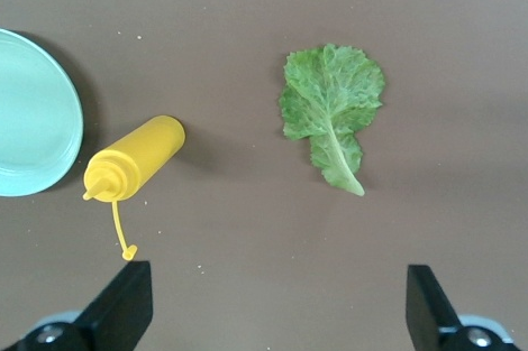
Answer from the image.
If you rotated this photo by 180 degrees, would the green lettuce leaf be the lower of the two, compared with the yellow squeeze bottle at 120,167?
yes
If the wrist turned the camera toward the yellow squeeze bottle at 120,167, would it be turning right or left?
left
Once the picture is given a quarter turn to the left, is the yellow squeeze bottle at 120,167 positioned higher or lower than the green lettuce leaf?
lower
